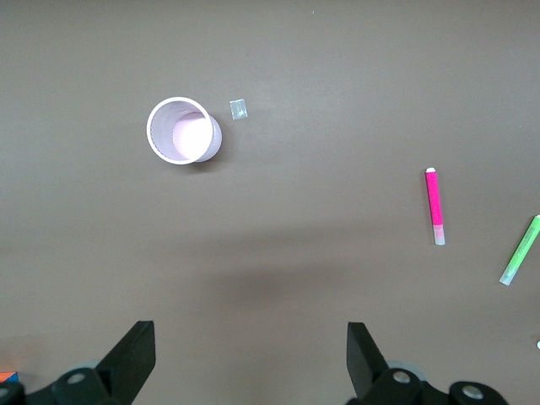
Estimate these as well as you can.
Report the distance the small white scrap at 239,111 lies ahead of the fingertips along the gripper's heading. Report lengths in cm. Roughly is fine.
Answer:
38 cm from the fingertips.
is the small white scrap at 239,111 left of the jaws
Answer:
Yes
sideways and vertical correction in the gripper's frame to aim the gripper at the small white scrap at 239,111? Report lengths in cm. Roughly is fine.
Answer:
Go 4 cm left and 18 cm up.
